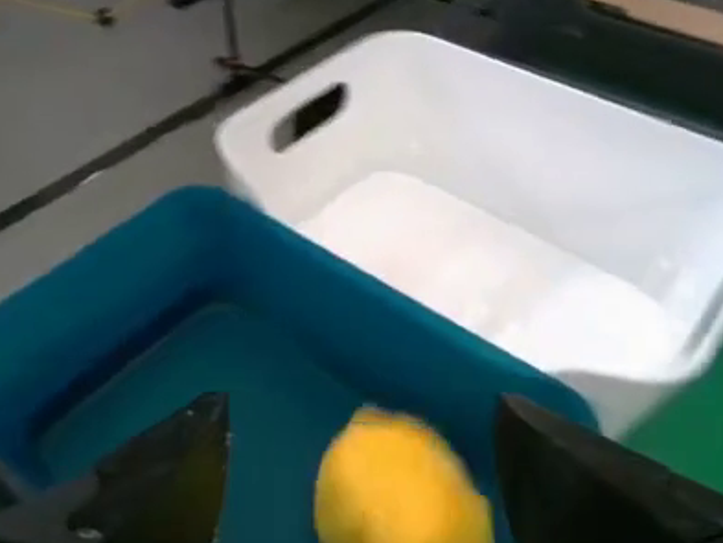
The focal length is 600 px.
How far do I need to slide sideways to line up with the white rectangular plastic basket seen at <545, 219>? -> 11.0 centimeters to the right
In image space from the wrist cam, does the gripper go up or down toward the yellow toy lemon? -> down
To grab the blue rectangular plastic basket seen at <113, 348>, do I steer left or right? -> left
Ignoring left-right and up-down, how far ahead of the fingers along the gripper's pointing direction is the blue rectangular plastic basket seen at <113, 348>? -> 14.2 centimeters
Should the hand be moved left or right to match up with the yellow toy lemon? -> right
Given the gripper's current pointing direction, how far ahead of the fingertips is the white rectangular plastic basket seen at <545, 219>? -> 20.7 centimeters
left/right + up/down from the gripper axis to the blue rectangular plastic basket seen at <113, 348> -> 9.6 centimeters to the left, 4.6 centimeters down
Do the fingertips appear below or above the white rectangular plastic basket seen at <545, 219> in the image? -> below
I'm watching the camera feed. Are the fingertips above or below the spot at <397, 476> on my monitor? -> above
